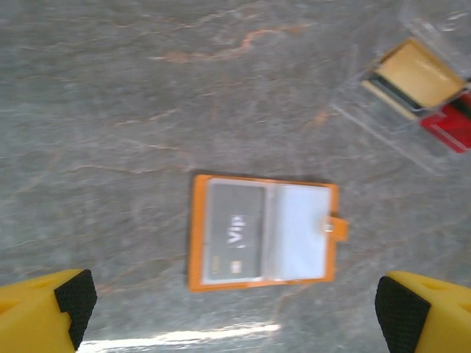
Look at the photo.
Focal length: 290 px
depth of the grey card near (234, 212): 26.7 cm
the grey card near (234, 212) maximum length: 9.0 cm
